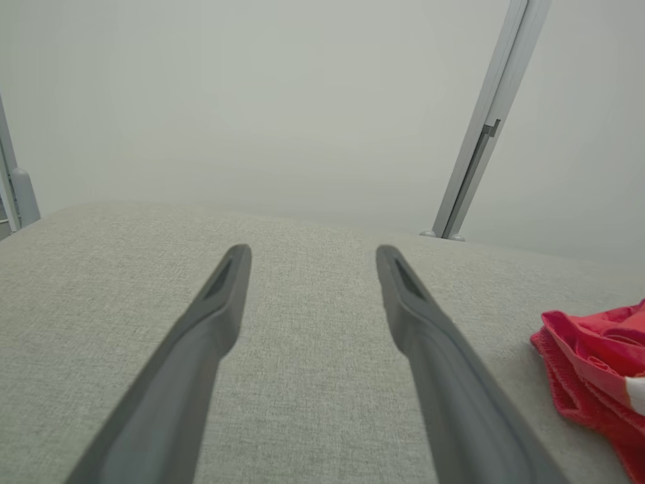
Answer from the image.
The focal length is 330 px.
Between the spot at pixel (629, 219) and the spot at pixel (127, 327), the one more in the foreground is the spot at pixel (127, 327).
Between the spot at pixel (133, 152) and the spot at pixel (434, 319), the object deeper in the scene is the spot at pixel (133, 152).
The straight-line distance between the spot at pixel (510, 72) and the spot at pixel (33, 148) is 41.2 in.
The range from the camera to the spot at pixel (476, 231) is 30.5 in.
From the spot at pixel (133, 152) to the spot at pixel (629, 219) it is 44.9 in.
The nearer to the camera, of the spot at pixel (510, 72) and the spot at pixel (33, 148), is the spot at pixel (510, 72).
